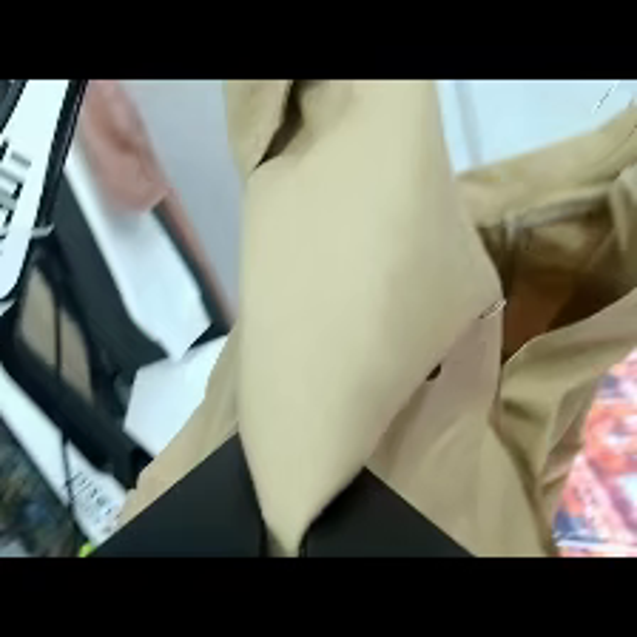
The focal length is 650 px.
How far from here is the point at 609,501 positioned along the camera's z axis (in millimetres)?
564

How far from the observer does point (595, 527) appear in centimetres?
54.9

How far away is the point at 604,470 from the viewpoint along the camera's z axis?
0.591 meters
